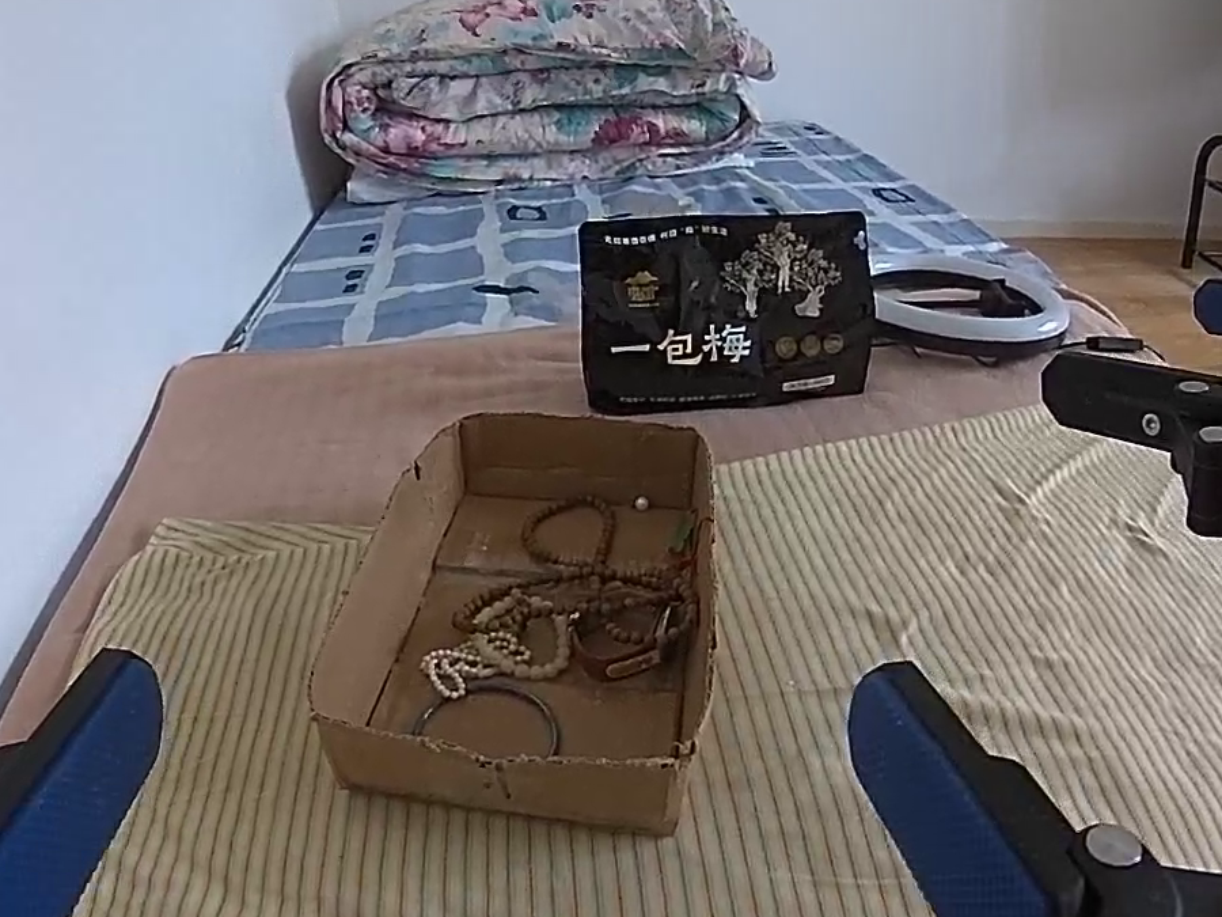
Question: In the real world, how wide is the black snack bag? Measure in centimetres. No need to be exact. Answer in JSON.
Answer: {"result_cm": 15}

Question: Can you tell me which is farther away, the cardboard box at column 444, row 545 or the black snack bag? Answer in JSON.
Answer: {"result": "black snack bag"}

